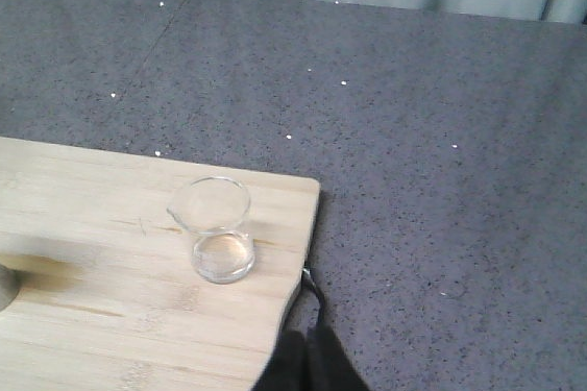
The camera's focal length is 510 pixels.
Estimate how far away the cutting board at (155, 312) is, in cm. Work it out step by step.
Real size ≈ 18.5 cm
Opposite edges: (1, 312), (284, 312)
Apparent size = 284 − 1 = 283 px
Depth = focal length × real size / apparent size = 510 × 18.5 / 283 = 33.3 cm
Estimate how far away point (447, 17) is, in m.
0.616
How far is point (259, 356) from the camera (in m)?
0.319
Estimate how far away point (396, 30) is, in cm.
59.6
